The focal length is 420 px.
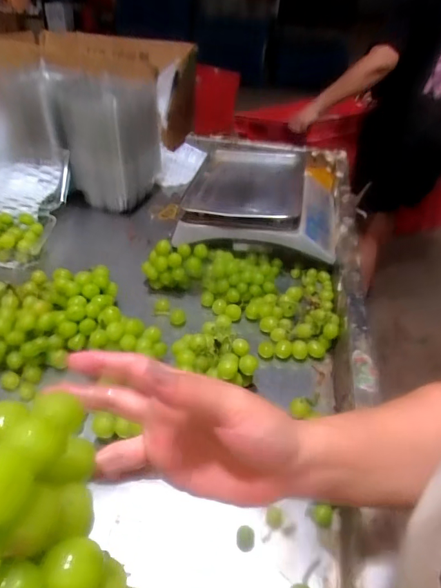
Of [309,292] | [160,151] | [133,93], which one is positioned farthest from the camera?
[160,151]

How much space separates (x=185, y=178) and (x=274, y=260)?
0.435 m

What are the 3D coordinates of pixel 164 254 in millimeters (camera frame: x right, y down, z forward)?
(-100, -71, 751)

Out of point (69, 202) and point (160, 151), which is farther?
point (160, 151)

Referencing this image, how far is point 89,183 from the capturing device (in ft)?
2.970

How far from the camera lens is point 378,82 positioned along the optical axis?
46.85 inches

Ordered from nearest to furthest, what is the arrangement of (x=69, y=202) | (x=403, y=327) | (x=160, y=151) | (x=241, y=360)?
(x=241, y=360) → (x=69, y=202) → (x=160, y=151) → (x=403, y=327)

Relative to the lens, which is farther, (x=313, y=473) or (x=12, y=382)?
(x=12, y=382)

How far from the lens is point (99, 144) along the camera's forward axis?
0.872m

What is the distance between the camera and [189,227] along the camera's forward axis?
0.812 meters

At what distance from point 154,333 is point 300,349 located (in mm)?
229

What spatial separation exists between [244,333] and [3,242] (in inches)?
18.24

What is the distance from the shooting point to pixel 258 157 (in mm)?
963

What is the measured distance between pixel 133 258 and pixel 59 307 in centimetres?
28.3

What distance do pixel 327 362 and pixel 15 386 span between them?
1.537ft

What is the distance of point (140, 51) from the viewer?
4.425 ft

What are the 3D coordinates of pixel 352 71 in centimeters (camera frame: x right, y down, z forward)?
(34.6, -58.4, 110.1)

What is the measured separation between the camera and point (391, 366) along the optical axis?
1.708 meters

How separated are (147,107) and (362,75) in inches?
22.46

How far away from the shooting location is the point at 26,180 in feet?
2.841

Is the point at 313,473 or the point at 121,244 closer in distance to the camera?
the point at 313,473

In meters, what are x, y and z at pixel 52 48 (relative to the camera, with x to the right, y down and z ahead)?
(-0.496, -0.724, 1.237)

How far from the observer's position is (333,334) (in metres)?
0.659
